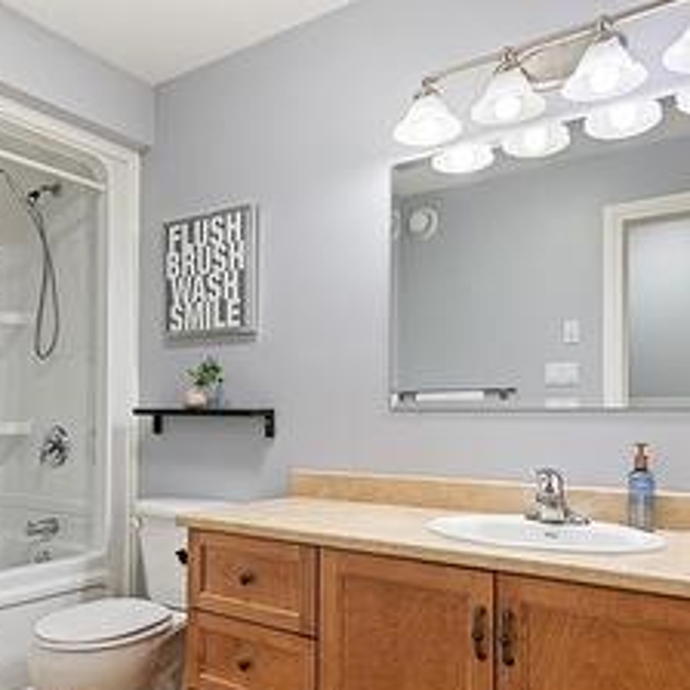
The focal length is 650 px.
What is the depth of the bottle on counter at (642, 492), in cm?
154.8
